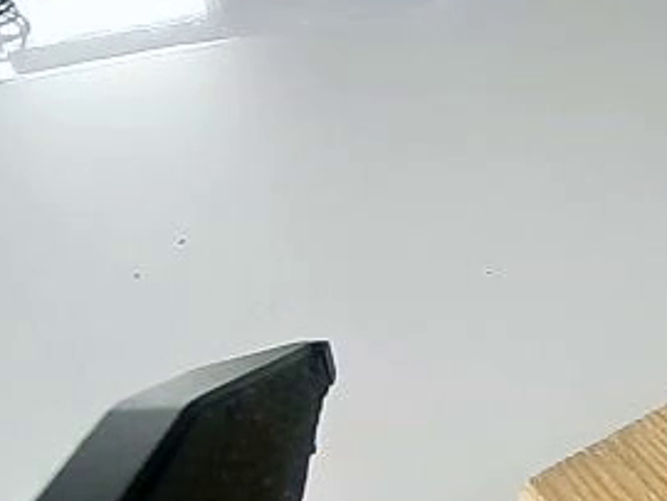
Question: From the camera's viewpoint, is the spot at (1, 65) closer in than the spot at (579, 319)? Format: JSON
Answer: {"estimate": false}

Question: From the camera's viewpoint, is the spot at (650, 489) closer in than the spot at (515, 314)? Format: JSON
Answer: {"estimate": true}

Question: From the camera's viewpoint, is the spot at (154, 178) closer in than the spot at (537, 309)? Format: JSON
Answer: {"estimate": false}

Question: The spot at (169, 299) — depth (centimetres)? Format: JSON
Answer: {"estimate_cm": 33.6}

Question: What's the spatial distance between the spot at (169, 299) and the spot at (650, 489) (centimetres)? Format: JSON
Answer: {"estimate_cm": 21.6}

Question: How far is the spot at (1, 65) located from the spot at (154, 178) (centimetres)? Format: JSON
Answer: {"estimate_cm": 20.6}

